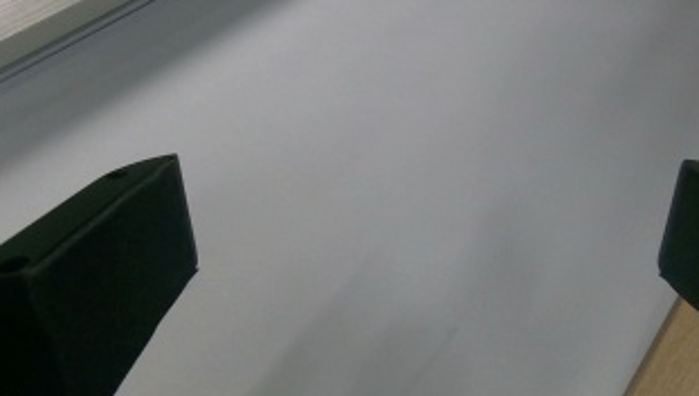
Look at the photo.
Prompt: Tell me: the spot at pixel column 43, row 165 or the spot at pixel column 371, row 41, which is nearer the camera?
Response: The spot at pixel column 43, row 165

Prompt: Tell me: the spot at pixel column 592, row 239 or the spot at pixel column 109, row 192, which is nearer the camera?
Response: The spot at pixel column 109, row 192

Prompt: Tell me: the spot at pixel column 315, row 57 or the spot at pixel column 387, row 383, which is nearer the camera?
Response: The spot at pixel column 387, row 383

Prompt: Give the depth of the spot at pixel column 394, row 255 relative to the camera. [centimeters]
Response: Approximately 15.2 centimetres

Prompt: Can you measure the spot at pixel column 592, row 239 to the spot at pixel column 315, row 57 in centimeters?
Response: Approximately 12.9 centimetres

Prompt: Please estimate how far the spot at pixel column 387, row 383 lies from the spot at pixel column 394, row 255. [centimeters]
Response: Approximately 3.8 centimetres

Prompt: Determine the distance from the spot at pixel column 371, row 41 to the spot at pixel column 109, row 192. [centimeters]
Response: Approximately 15.2 centimetres

